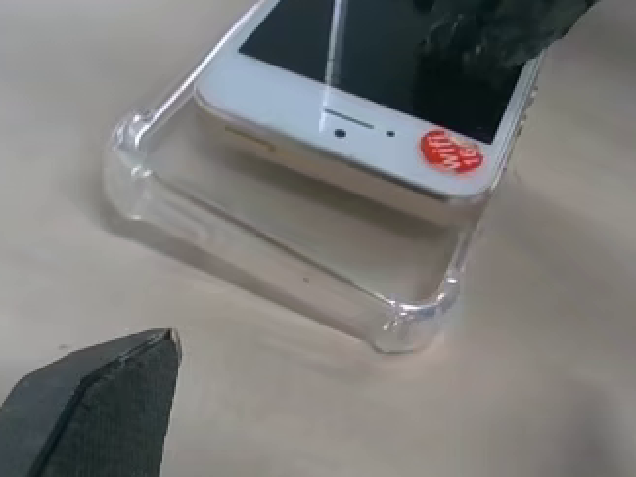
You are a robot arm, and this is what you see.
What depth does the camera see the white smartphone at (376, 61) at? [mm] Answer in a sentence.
The camera depth at the white smartphone at (376, 61) is 153mm.

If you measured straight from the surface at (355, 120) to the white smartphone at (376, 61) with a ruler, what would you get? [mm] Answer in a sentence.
A string stretched from the surface at (355, 120) to the white smartphone at (376, 61) would measure 18mm.

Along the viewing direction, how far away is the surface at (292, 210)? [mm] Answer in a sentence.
Looking through the camera, the surface at (292, 210) is about 141mm away.

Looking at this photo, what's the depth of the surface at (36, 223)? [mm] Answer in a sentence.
From the viewpoint of this photo, the surface at (36, 223) is 132mm away.

